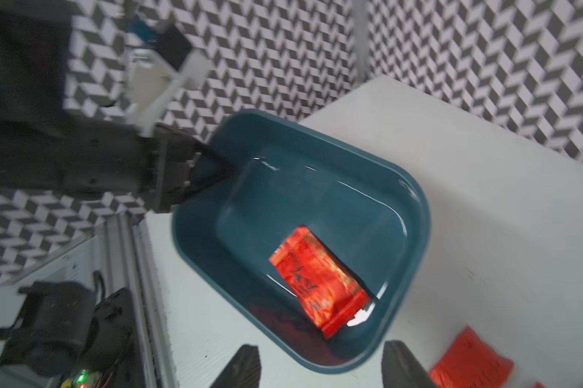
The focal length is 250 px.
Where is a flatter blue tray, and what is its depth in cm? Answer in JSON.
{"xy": [302, 179], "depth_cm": 29.8}
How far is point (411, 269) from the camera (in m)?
0.198
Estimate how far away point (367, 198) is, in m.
0.267
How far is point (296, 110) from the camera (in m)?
0.717
